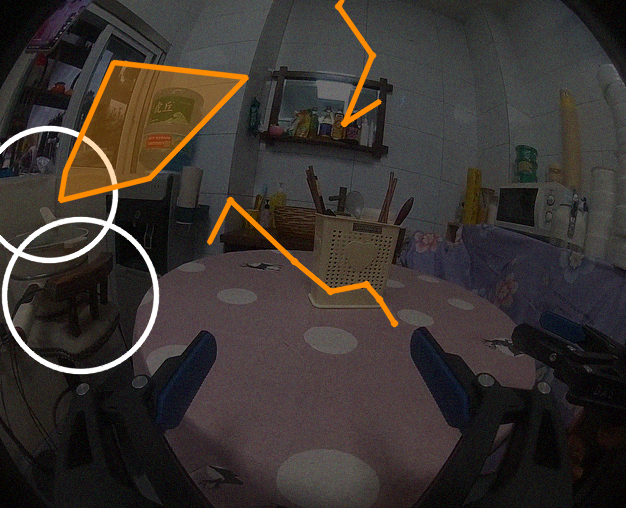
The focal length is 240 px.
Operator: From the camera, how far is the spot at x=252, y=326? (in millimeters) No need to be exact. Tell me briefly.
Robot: Around 316 mm.
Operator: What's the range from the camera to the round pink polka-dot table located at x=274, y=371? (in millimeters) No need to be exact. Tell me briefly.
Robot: Roughly 231 mm.
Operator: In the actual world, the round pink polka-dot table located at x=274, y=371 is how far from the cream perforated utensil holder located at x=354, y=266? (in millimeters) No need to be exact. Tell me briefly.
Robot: Estimated: 226 mm.
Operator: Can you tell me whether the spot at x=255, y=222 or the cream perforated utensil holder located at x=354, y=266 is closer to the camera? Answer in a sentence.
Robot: Pretty sure it's the cream perforated utensil holder located at x=354, y=266.
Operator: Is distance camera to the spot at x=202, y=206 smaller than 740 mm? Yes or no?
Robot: No
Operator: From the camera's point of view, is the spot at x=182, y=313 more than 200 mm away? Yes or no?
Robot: Yes
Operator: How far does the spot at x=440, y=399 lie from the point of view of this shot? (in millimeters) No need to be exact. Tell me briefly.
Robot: Around 74 mm.
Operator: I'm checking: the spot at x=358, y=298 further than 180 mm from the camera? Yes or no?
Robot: Yes
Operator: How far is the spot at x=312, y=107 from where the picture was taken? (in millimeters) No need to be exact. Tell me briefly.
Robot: About 1304 mm.
